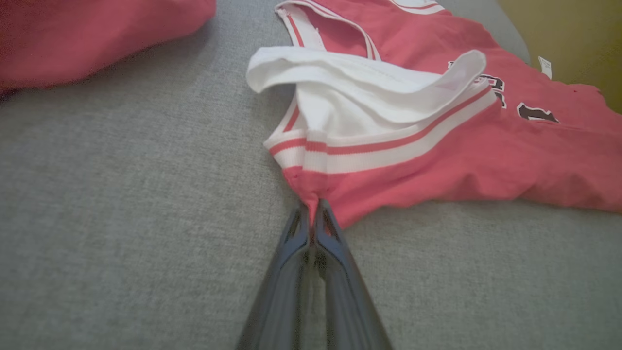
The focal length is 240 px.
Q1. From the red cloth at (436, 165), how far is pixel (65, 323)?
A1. About 17.1cm apart.

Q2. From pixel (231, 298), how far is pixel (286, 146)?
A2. About 6.6cm apart.

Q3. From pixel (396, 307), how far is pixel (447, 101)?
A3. About 11.6cm apart.

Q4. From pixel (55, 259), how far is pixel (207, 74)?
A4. About 10.6cm apart.

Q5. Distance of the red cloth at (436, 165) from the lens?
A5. Maybe 13.2cm.

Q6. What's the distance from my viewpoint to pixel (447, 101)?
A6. It's roughly 13.7cm from the lens.

